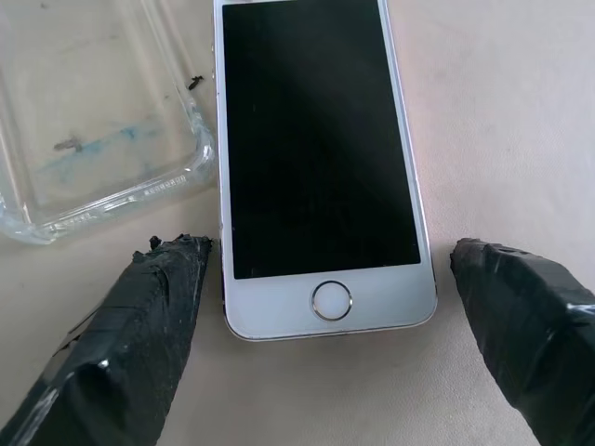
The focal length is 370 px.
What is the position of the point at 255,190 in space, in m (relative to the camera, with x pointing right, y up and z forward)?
(-0.010, 0.009, 0.099)

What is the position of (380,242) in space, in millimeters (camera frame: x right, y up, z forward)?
(23, -5, 95)

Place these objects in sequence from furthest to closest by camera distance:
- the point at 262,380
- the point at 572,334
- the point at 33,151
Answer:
the point at 33,151 → the point at 262,380 → the point at 572,334

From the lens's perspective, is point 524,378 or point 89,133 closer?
point 524,378

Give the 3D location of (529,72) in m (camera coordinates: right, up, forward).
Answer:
(0.077, 0.049, 0.119)

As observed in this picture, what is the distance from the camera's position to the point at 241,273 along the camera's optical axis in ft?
0.305

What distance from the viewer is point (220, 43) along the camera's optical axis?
109 mm

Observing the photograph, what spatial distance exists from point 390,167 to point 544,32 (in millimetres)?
79

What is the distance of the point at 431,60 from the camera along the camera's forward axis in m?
0.119

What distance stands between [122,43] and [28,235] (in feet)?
0.233

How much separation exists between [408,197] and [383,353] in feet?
0.137

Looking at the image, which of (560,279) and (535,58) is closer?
(560,279)

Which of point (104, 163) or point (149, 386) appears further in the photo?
point (104, 163)

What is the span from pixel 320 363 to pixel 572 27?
0.137 m

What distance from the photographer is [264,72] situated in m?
0.107

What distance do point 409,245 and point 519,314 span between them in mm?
31

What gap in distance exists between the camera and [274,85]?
10.6cm

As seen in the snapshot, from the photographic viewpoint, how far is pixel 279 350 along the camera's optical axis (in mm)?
97

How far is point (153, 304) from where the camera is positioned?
2.59 inches

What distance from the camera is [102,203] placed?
0.110m

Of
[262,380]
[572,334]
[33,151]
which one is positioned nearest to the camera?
[572,334]

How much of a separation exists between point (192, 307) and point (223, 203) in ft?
0.092

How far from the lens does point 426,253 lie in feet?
0.310
